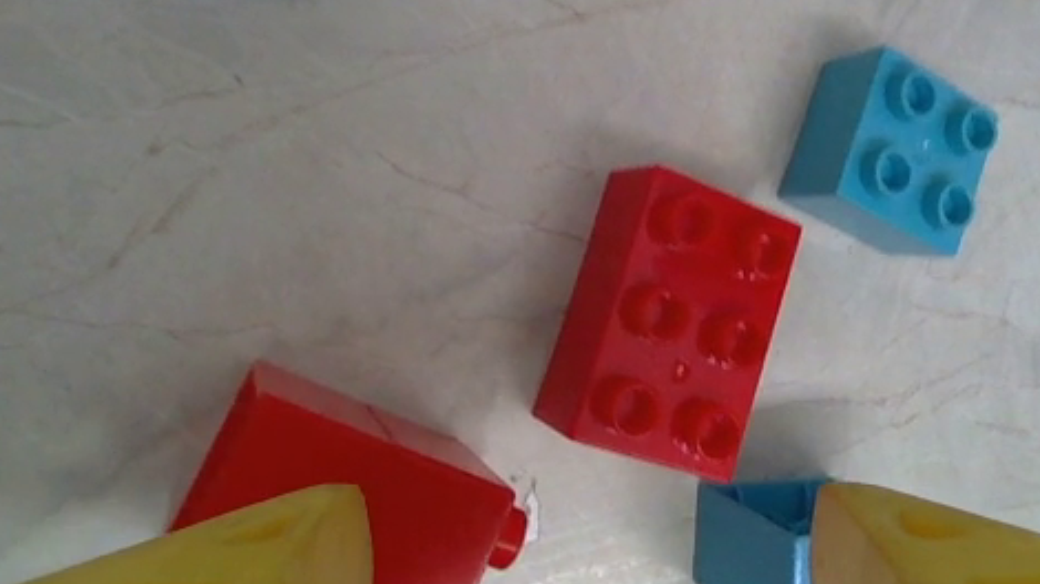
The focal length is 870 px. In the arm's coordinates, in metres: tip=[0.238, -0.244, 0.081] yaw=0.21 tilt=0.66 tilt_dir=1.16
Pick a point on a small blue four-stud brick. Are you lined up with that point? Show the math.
Small blue four-stud brick: pixel (895, 151)
Where the gripper would land, going straight down: (494, 469)
Gap right in the picture ≈ 0.079 m
Gap up in the picture ≈ 0.049 m
Picture right, in the arm's axes = (cos(yaw), sin(yaw)) = (cos(0.21), sin(0.21)) = (0.978, 0.208)
Picture up, in the arm's axes = (-sin(yaw), cos(yaw)) = (-0.208, 0.978)
Move = gap right × picture right + gap up × picture up = 0.079 × (0.978, 0.208) + 0.049 × (-0.208, 0.978) = (0.067, 0.064) m
Goal = tip + move = (0.238, -0.244) + (0.067, 0.064) = (0.305, -0.180) m
Length of the move = √(0.067² + 0.064²) = 0.093 m
Lined up (within 0.02 m)? 0.093 ≥ 0.02, so no
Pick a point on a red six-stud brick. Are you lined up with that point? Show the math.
Red six-stud brick: pixel (669, 321)
Where the gripper would land, going straight down: (494, 469)
Gap right in the picture ≈ 0.034 m
Gap up in the picture ≈ 0.019 m
Picture right, in the arm's axes = (cos(yaw), sin(yaw)) = (cos(0.21), sin(0.21)) = (0.978, 0.208)
Picture up, in the arm's axes = (-sin(yaw), cos(yaw)) = (-0.208, 0.978)
Move = gap right × picture right + gap up × picture up = 0.034 × (0.978, 0.208) + 0.019 × (-0.208, 0.978) = (0.029, 0.026) m
Goal = tip + move = (0.238, -0.244) + (0.029, 0.026) = (0.267, -0.218) m
Length of the move = √(0.029² + 0.026²) = 0.039 m
Lined up (within 0.02 m)? 0.039 ≥ 0.02, so no
